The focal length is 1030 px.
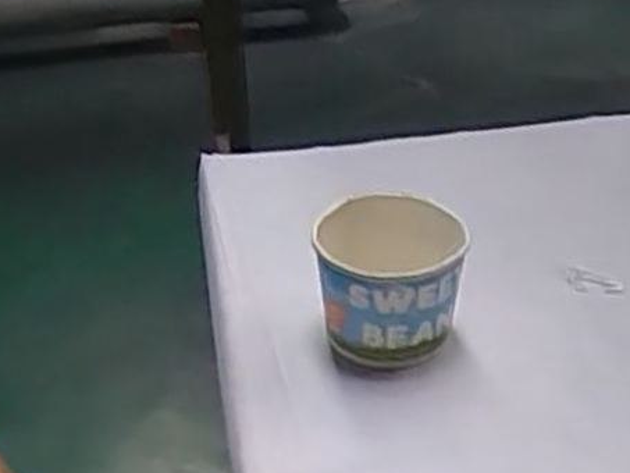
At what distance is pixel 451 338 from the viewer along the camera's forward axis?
65.4 cm

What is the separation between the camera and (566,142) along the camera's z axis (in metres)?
0.887

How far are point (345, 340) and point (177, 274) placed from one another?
4.511ft

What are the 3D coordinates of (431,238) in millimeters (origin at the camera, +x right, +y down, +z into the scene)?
(73, 1, 639)

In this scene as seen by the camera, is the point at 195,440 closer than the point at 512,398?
No

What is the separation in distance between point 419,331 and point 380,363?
0.110ft

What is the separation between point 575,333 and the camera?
26.08 inches

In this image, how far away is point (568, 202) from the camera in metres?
0.803

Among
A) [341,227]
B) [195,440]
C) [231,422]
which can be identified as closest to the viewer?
[231,422]

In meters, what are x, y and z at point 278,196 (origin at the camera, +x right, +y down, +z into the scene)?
(-0.029, -0.031, 0.824)

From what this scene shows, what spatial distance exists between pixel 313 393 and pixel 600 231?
10.53 inches

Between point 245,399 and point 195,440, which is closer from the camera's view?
point 245,399

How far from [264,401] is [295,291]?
0.092m

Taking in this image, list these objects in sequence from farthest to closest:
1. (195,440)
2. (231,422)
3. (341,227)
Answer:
(195,440) → (341,227) → (231,422)

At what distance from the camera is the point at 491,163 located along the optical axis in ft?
2.858

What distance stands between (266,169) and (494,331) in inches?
10.46

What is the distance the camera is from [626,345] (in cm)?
64.4

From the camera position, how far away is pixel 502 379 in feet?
2.090

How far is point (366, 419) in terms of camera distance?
61.5 cm

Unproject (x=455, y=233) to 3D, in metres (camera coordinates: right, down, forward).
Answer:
(0.086, -0.002, 0.628)

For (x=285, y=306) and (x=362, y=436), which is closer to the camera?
(x=362, y=436)

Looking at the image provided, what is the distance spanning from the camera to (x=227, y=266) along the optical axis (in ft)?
2.354

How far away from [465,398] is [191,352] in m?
1.234
